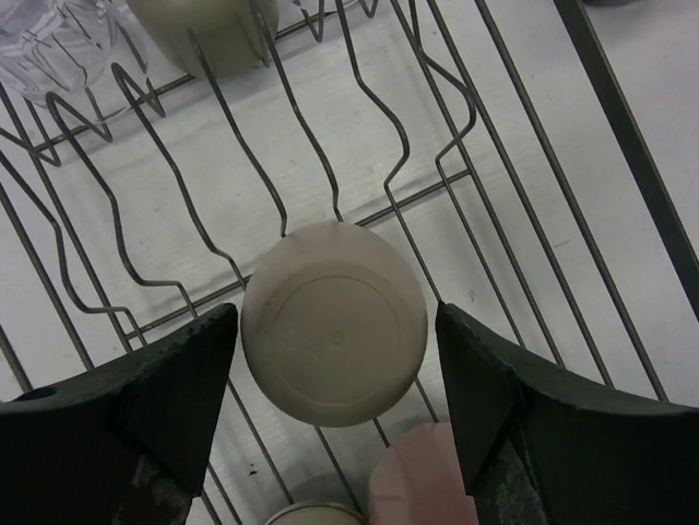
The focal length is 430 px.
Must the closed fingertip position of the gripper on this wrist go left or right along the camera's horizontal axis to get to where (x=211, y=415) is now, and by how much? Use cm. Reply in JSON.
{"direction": "left", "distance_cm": 3.5}

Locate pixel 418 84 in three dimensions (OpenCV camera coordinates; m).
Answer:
(0.037, -0.106, 0.250)

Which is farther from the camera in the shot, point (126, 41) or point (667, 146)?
point (667, 146)

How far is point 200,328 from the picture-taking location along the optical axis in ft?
0.40

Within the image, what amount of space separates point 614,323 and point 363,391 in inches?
8.10

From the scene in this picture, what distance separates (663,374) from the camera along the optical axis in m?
0.26

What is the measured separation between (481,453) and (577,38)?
0.452 feet

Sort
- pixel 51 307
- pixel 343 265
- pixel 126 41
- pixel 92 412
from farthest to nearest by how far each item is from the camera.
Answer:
pixel 51 307 → pixel 126 41 → pixel 343 265 → pixel 92 412

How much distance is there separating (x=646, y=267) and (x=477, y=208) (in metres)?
0.11

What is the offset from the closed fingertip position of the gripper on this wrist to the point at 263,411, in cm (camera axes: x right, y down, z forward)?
(-4.6, 6.1, 10.2)

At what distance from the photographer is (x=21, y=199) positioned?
0.24 metres

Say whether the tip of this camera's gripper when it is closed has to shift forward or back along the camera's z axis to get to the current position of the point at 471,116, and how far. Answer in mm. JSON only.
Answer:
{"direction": "forward", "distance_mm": 48}

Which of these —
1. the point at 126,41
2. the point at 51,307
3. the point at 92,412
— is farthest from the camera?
the point at 51,307

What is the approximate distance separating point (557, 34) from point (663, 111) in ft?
0.26

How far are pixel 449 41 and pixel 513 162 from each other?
85mm

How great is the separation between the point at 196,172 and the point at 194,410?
0.553ft

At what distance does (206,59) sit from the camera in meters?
0.20

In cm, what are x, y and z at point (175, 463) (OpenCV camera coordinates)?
(-4.4, 4.7, 10.1)

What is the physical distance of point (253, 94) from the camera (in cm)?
24.5

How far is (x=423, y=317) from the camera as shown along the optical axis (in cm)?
12.7

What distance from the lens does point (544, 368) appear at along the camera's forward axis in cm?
9.1

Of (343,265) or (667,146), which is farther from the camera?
(667,146)

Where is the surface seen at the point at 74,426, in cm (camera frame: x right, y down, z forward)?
(-4.4, 2.5, 6.6)

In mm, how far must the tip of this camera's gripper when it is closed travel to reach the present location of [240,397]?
129

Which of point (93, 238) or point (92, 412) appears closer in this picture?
point (92, 412)

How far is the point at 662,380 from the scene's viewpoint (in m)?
0.26

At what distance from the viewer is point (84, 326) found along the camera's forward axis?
244 mm
